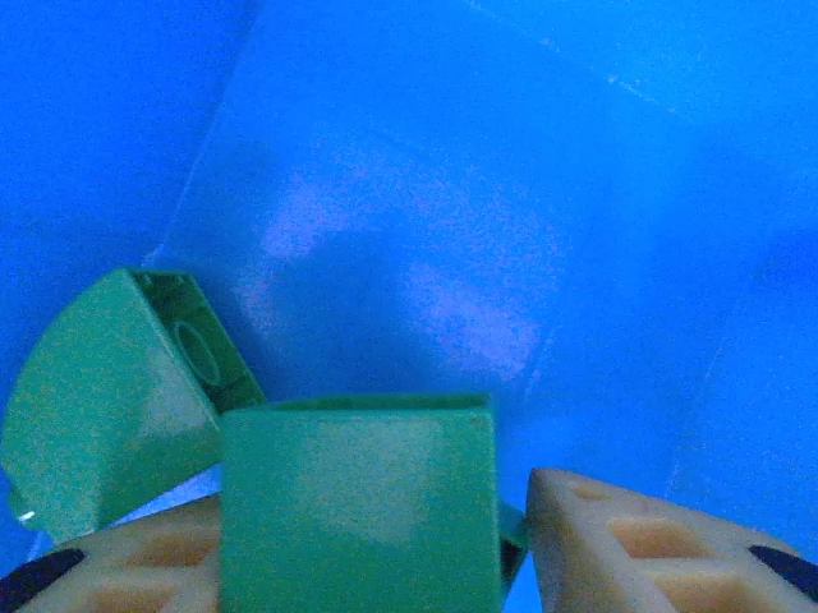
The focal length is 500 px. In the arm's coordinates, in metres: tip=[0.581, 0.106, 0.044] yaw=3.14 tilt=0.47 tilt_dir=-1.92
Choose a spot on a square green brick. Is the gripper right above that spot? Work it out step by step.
Square green brick: pixel (358, 505)
Spot straight below the gripper: (416, 495)
Error right in the picture ≈ -0.013 m
Error up in the picture ≈ 0.014 m
Picture right, in the arm's axes = (cos(yaw), sin(yaw)) = (cos(3.14), sin(3.14)) = (-1.000, 0.002)
Picture up, in the arm's axes = (-sin(yaw), cos(yaw)) = (-0.002, -1.000)
Move = error right * picture right + error up * picture up = -0.013 * (-1.000, 0.002) + 0.014 * (-0.002, -1.000) = (0.013, -0.014) m
Goal = tip + move = (0.581, 0.106) + (0.013, -0.014) = (0.594, 0.092) m
Distance to move = sqrt(0.013^2 + (-0.014)^2) = 0.019 m
Lined up (within 0.02 m)? 0.019 < 0.02, so yes
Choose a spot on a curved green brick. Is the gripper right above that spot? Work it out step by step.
Curved green brick: pixel (109, 409)
Spot straight below the gripper: (416, 495)
Error right in the picture ≈ -0.051 m
Error up in the picture ≈ 0.020 m
Picture right, in the arm's axes = (cos(yaw), sin(yaw)) = (cos(3.14), sin(3.14)) = (-1.000, 0.002)
Picture up, in the arm's axes = (-sin(yaw), cos(yaw)) = (-0.002, -1.000)
Move = error right * picture right + error up * picture up = -0.051 * (-1.000, 0.002) + 0.020 * (-0.002, -1.000) = (0.051, -0.020) m
Goal = tip + move = (0.581, 0.106) + (0.051, -0.020) = (0.632, 0.086) m
Distance to move = sqrt(0.051^2 + (-0.020)^2) = 0.055 m
Lined up (within 0.02 m)? 0.055 >= 0.02, so no
